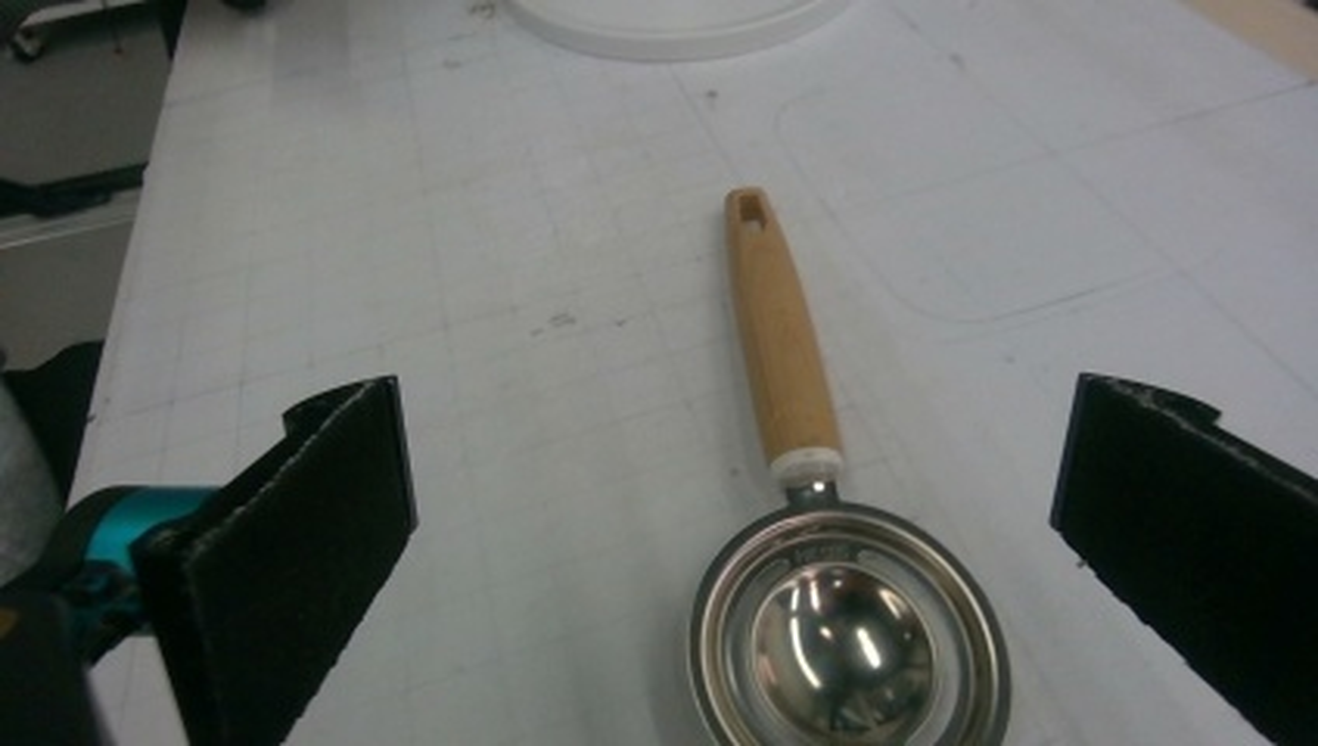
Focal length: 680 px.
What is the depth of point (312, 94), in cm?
33.6
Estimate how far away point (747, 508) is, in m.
0.192
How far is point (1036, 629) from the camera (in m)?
0.166
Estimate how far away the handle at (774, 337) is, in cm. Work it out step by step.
True size ≈ 2.2 cm
Opposite edges: (743, 344), (813, 329)
Apparent size = √((813 − 743)² + (344 − 329)²) = 72 px
Distance = focal length × true size / apparent size = 680 × 2.2 / 72 = 20.8 cm
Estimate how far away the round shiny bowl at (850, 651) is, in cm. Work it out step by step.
True size ≈ 7.1 cm
Opposite edges: (691, 624), (996, 624)
Apparent size = 996 − 691 = 305 px
Distance = focal length × true size / apparent size = 680 × 7.1 / 305 = 15.8 cm
